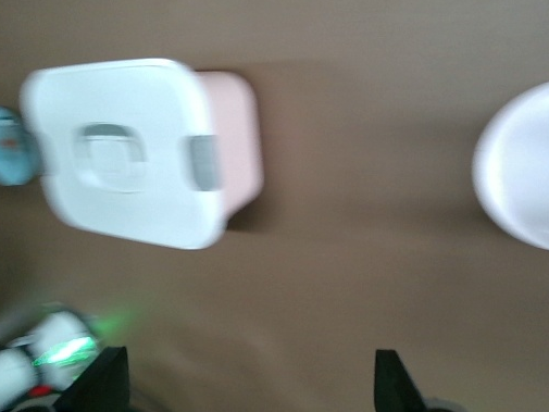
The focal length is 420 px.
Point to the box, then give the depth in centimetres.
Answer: (128, 149), 55 cm
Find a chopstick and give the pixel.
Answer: This image doesn't seem to have a chopstick in it.
